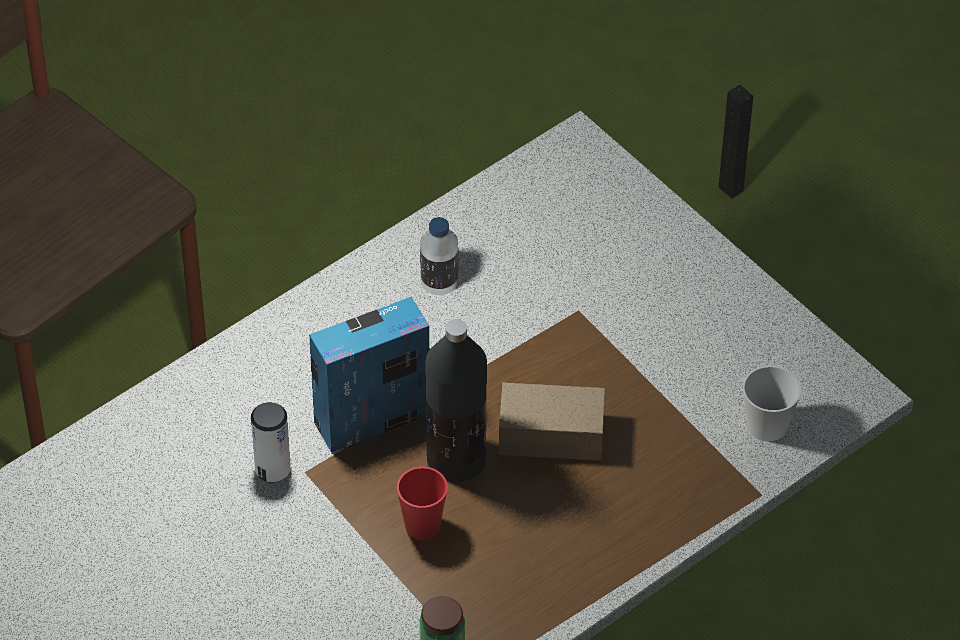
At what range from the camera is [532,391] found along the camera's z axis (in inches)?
187.28

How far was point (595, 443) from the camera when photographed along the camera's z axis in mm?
4730

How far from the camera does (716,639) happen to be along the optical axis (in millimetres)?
5564

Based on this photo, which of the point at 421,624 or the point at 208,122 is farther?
the point at 208,122

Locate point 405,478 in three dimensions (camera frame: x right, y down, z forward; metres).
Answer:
(-0.108, 0.229, 4.631)

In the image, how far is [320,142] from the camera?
6288 millimetres

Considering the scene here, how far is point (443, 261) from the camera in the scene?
192.87 inches

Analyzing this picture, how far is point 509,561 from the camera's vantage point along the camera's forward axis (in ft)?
15.248

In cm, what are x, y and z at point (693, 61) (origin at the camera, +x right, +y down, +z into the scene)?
(42.8, -51.9, 643.1)

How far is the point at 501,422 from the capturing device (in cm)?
472.0

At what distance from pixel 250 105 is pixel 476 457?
71.37 inches

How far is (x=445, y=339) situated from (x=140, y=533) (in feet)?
1.794

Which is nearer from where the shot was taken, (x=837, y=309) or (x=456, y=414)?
(x=456, y=414)

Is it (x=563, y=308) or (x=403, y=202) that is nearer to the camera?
(x=563, y=308)

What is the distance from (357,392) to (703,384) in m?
0.544

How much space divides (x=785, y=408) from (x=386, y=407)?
0.589 metres

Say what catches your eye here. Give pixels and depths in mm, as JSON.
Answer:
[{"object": "box", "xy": [369, 373], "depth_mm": 4667}]

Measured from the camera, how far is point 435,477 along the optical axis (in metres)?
4.636
